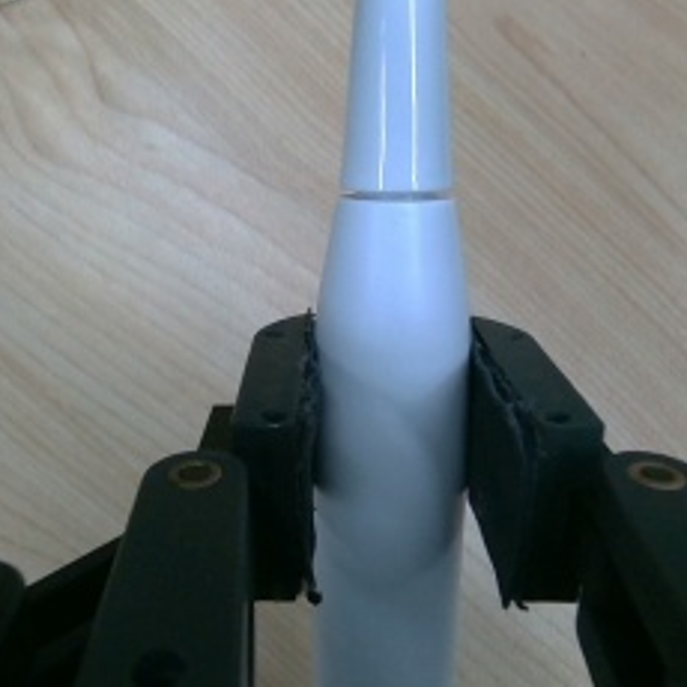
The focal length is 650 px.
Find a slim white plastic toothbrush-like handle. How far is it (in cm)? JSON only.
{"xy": [389, 270], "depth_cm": 8.7}
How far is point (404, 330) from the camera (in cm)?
8.7
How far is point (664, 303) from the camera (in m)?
0.200
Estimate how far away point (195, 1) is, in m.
0.203
